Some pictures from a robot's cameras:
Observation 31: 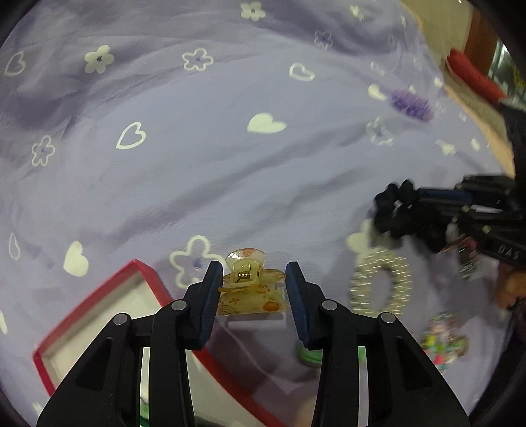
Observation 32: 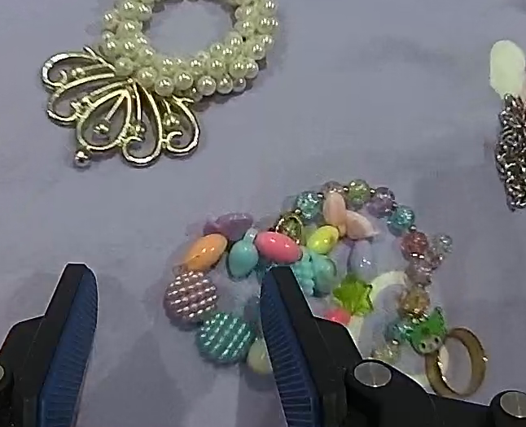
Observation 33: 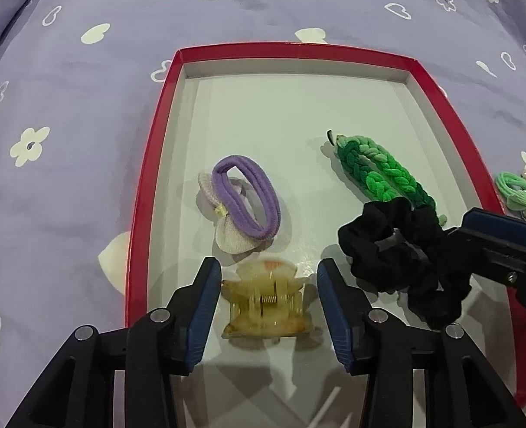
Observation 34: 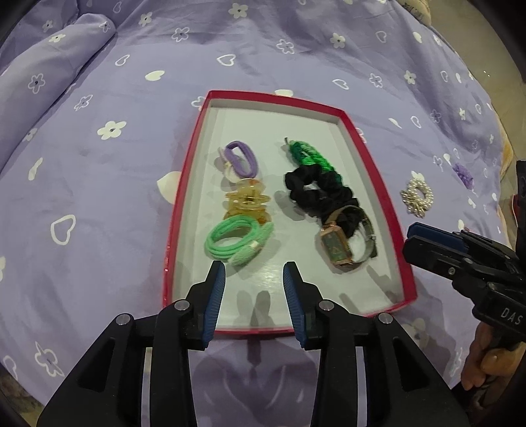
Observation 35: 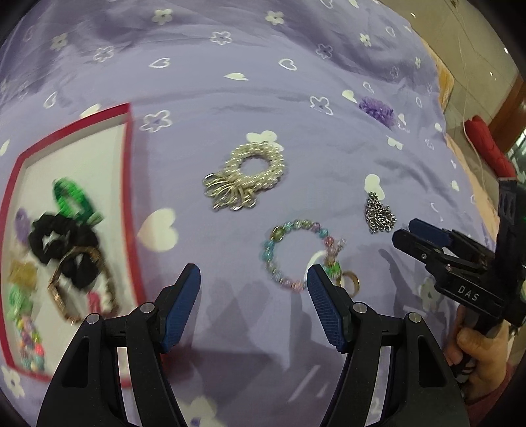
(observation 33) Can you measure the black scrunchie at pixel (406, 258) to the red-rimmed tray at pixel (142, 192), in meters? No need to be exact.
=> 0.14 metres
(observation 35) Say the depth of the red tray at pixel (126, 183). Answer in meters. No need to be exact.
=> 0.15 metres
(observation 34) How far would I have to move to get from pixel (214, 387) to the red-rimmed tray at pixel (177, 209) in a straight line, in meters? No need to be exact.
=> 0.14 metres
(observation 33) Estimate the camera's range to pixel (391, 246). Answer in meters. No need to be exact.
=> 0.12 metres
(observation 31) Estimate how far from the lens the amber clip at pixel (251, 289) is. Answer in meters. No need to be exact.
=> 0.10 metres
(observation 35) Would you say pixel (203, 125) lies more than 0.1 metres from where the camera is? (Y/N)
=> Y
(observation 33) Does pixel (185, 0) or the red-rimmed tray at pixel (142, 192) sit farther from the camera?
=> pixel (185, 0)
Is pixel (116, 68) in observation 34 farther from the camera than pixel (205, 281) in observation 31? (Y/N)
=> Y
